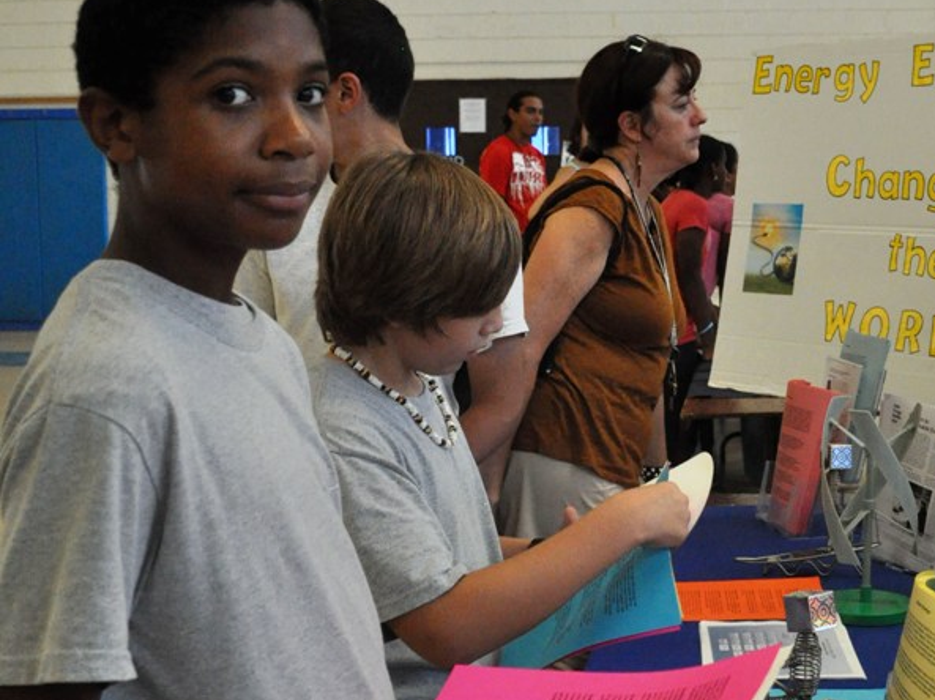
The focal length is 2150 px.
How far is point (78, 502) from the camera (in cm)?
130.6
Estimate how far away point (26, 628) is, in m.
1.306
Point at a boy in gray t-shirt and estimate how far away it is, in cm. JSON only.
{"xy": [409, 424], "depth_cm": 186.8}
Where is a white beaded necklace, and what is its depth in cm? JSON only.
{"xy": [404, 401], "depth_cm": 187.4}
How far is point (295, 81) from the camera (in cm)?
141.4
